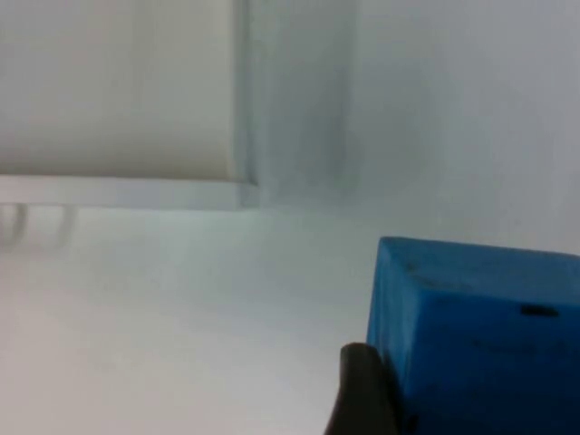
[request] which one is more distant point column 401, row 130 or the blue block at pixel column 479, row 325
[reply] That's point column 401, row 130.
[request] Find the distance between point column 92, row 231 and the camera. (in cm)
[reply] About 30.3 centimetres.
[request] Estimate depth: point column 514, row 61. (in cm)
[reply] It's about 29.8 centimetres away.
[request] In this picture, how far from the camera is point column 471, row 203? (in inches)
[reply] Looks like 11.6 inches.
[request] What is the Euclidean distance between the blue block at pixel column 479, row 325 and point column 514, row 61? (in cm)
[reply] Estimated: 25.1 centimetres.
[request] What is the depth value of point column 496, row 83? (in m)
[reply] It's roughly 0.297 metres from the lens.
